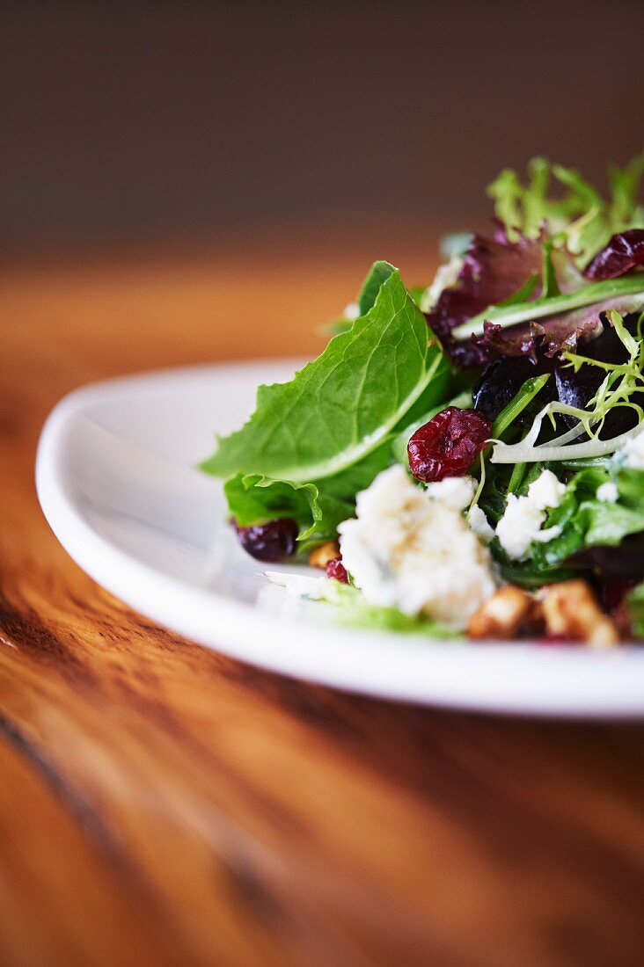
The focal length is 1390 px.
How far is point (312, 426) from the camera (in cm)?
28.3
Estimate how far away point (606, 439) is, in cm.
26.3
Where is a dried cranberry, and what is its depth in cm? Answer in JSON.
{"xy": [448, 444], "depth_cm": 26.5}
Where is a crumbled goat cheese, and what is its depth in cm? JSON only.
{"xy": [415, 552], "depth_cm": 23.9}
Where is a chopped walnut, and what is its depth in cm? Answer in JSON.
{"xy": [577, 615], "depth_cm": 22.4}
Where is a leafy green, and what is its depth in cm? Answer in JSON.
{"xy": [339, 397], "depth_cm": 28.0}
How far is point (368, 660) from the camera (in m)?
0.202
